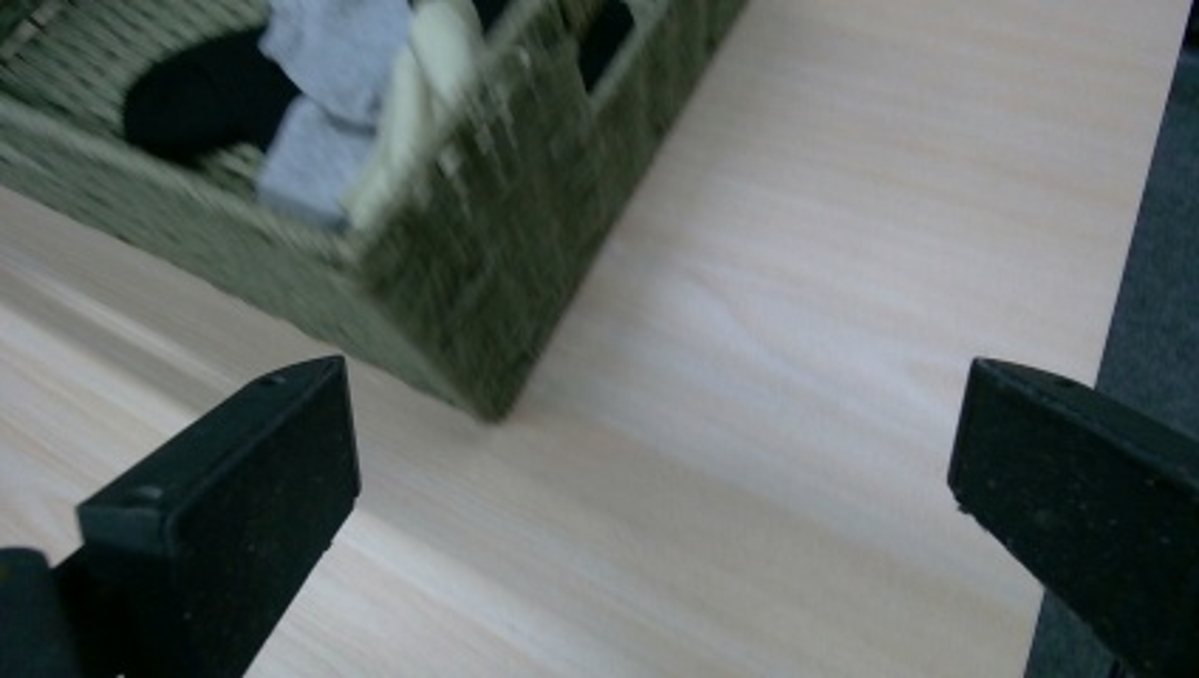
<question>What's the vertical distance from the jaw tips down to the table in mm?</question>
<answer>I'd estimate 113 mm.</answer>
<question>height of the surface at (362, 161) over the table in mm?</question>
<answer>Its height is 26 mm.</answer>
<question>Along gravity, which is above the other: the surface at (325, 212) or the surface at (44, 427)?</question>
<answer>It's the surface at (325, 212).</answer>
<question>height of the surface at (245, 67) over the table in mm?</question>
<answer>It's 20 mm up.</answer>
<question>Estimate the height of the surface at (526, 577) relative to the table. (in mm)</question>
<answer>Its height is 0 mm.</answer>
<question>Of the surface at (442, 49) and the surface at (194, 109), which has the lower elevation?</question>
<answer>It's the surface at (194, 109).</answer>
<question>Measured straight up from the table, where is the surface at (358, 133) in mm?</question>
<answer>Its height is 28 mm.</answer>
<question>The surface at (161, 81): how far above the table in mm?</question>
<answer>Its height is 16 mm.</answer>
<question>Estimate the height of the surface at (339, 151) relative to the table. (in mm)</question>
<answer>It's 28 mm up.</answer>
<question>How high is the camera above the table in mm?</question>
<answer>It's 220 mm up.</answer>
